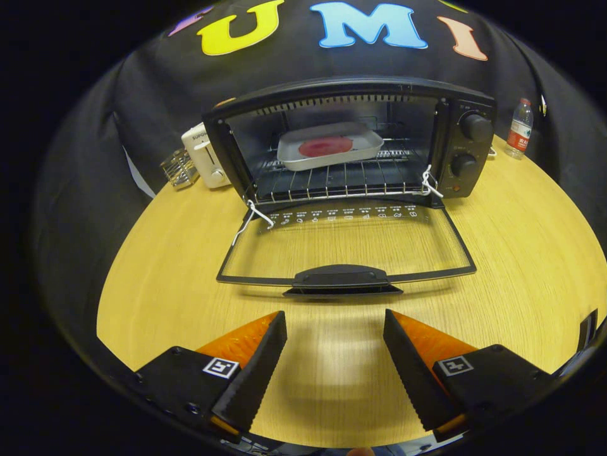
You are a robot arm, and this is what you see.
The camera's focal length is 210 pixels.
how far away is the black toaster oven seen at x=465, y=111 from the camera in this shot 12.7 centimeters
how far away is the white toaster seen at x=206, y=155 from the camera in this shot 33.1 centimeters
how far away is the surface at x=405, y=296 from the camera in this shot 17.6 centimeters
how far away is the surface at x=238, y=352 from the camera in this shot 8.8 centimeters
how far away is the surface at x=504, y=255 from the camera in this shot 16.2 centimeters
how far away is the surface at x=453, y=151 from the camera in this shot 17.3 centimeters
